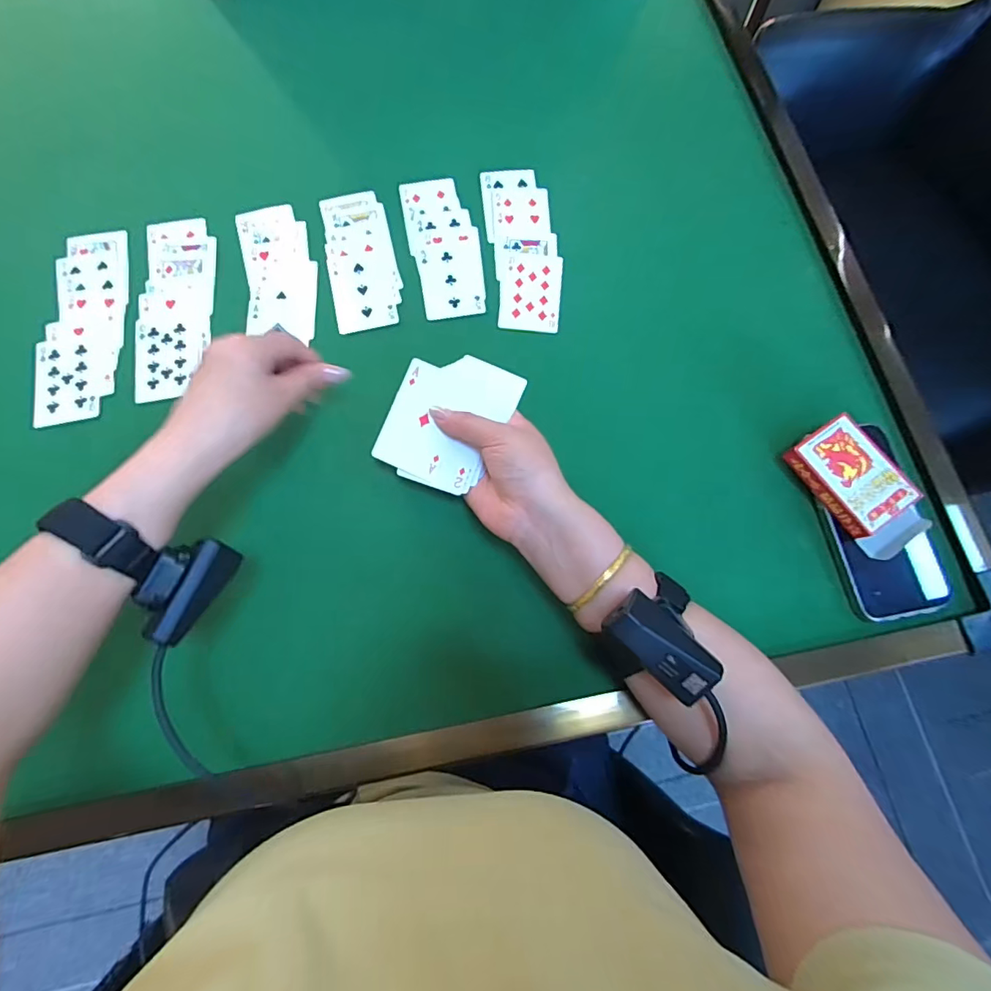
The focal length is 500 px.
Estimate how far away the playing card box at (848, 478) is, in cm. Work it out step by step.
Edge pixels: (813, 431), (910, 541)
Actual span ≈ 12.2 cm
Span in pixels = √((910 - 813)² + (541 - 431)²) = 147 px
Depth = focal length × actual span / span in pixels = 500 × 12.2 / 147 = 41.5 cm
